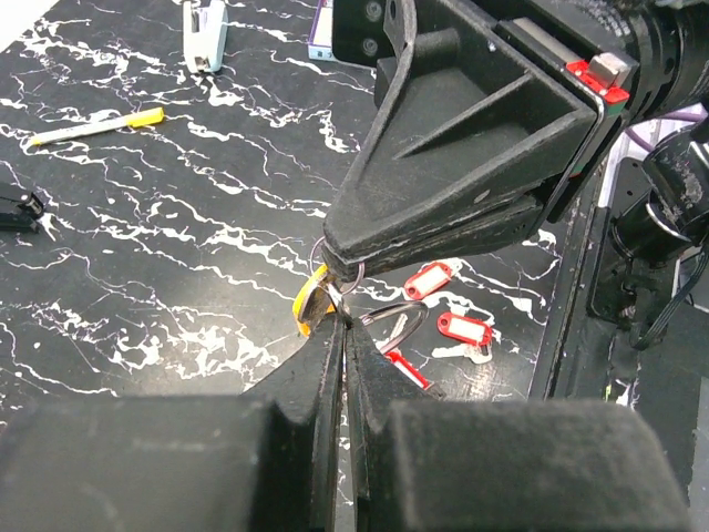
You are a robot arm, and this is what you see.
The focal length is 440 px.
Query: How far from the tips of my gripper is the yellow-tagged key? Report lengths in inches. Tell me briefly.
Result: 1.1 inches.
